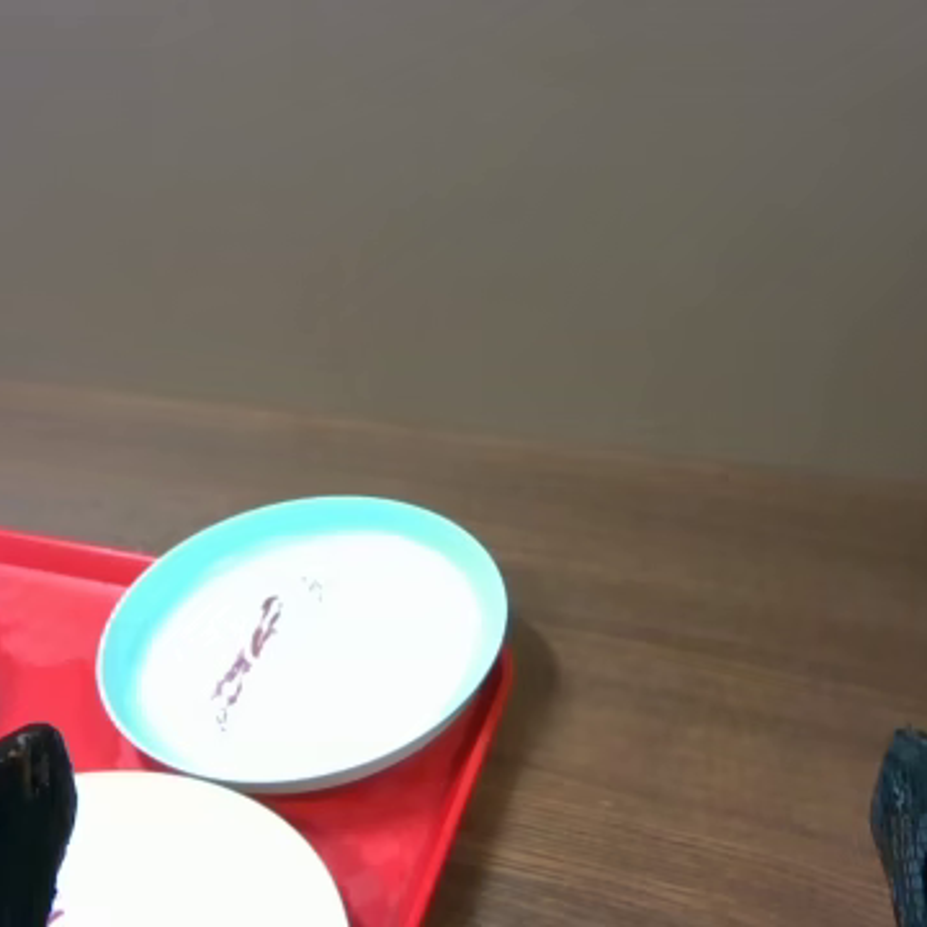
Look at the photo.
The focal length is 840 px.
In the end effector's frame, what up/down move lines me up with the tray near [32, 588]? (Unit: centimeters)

18.1cm down

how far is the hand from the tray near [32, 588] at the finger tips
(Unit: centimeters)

43.4cm

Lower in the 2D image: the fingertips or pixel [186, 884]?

pixel [186, 884]

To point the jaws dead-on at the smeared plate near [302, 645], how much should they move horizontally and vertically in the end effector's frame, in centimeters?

8.3cm left; 17.4cm down

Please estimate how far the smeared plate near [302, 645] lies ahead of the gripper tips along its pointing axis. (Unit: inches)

9.9in

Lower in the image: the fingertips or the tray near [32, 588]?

the fingertips

